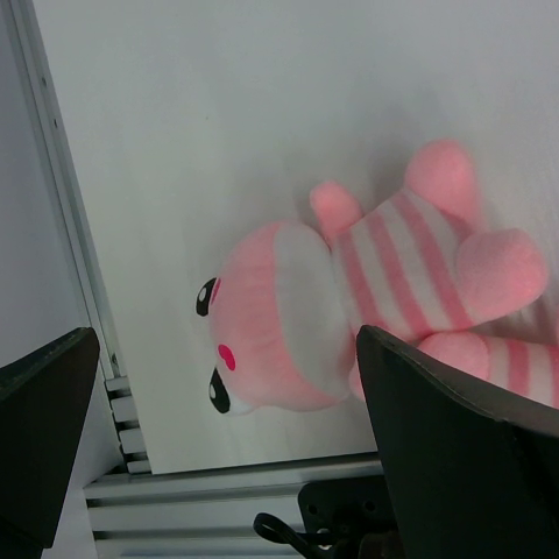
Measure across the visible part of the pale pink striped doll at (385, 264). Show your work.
True size ≈ 15.7 cm
Edges: (216, 354), (481, 214)
Size in pixels = √((481 − 216)² + (354 − 214)²) = 300 px
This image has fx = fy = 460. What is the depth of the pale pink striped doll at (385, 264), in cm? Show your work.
Depth = focal length × true size / size in pixels = 460 × 15.7 / 300 = 24.1 cm
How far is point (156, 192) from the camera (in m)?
0.37
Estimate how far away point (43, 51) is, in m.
0.43
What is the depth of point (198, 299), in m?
0.31
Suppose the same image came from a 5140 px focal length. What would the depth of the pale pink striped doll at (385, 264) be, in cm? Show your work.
Depth = focal length × true size / size in pixels = 5140 × 15.7 / 300 = 269.0 cm
